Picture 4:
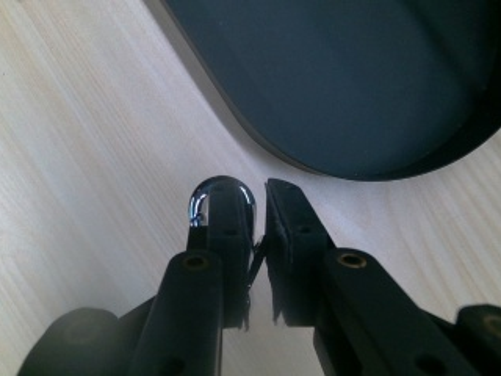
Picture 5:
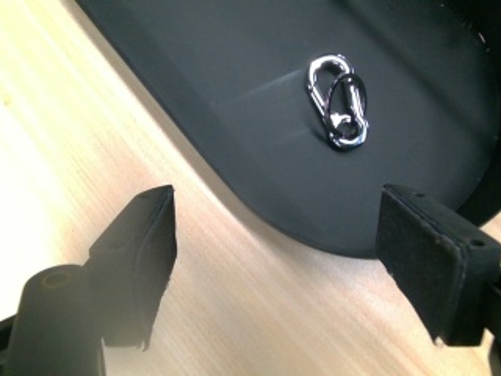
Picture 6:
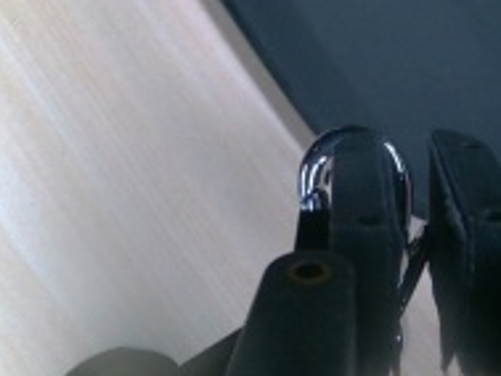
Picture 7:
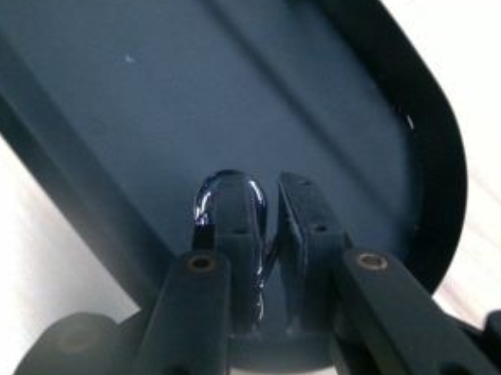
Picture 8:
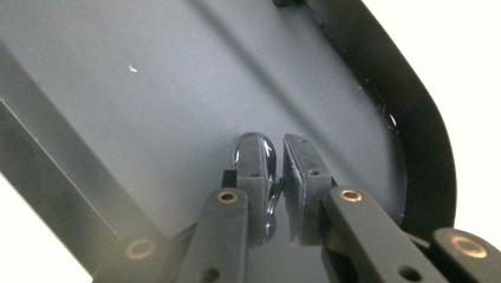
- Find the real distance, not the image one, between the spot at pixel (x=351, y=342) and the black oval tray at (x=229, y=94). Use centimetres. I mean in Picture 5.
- Just about 13.6 centimetres.
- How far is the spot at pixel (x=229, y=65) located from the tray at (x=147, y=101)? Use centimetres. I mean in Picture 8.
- Roughly 4.5 centimetres in a straight line.
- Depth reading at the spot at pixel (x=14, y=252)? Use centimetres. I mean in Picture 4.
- I'd estimate 17.3 centimetres.
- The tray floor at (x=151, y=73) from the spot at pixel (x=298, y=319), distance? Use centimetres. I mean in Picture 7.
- Estimated: 13.4 centimetres.
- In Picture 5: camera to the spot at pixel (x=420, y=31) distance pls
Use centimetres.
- Roughly 17.6 centimetres from the viewpoint.
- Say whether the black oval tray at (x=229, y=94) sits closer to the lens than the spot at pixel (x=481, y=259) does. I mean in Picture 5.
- no
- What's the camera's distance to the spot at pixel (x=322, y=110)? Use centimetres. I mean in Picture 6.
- It's about 19.0 centimetres away.
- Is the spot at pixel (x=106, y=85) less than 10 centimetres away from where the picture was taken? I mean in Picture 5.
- no
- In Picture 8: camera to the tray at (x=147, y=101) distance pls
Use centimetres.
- Roughly 12.7 centimetres.
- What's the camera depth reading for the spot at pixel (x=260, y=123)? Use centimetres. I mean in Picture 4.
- About 18.2 centimetres from the camera.
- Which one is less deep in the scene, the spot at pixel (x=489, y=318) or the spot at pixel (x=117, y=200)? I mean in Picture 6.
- It's the spot at pixel (x=489, y=318).
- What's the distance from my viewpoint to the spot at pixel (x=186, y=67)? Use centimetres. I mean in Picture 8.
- I'd say 13.0 centimetres.
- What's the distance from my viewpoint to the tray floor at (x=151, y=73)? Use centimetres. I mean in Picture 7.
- 17.0 centimetres, roughly.
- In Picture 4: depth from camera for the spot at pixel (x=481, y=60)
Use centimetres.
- Looks like 18.9 centimetres.
